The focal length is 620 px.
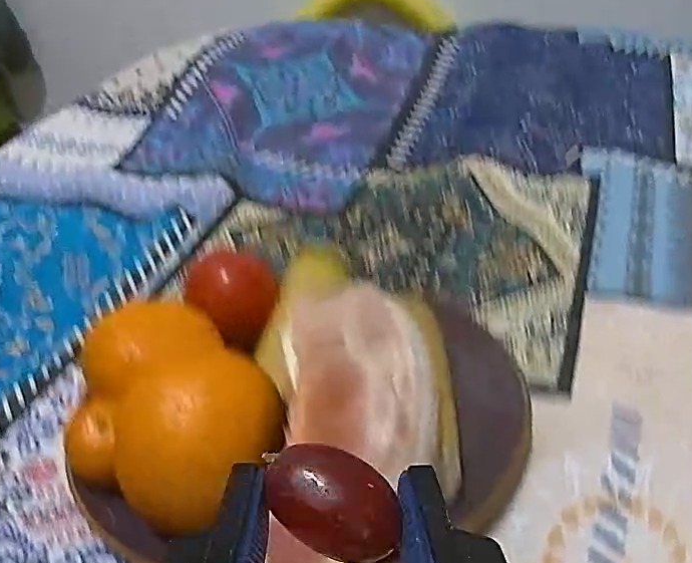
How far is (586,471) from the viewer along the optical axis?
0.722 ft

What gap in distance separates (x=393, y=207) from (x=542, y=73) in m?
0.188

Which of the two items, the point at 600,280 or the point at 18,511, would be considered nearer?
the point at 18,511

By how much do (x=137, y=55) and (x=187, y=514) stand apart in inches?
56.11

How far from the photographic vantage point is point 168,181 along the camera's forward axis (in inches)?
17.08

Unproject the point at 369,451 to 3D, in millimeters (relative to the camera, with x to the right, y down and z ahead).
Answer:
(7, 48, 172)

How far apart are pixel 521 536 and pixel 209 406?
0.119 meters

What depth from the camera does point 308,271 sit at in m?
0.300

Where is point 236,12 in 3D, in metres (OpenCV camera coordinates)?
(-0.237, -0.601, 1.276)

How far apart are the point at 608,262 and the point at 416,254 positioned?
111 millimetres

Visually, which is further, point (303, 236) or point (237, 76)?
point (237, 76)

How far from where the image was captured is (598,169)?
0.381 m

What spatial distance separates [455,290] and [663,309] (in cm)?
11.1

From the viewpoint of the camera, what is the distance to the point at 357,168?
44.3 cm

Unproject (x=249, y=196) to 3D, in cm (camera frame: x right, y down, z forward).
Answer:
(-6.7, -6.0, 42.6)

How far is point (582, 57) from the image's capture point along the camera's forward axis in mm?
463

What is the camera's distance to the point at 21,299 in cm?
34.6

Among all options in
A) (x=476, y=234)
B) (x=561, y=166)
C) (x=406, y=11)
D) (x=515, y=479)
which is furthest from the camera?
(x=406, y=11)

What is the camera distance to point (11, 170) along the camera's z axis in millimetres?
476

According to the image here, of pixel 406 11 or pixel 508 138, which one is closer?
pixel 508 138

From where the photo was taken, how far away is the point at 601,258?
0.332 meters

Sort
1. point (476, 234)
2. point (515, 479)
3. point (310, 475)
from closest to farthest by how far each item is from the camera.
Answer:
point (310, 475), point (515, 479), point (476, 234)

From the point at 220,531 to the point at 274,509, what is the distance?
2.1 cm
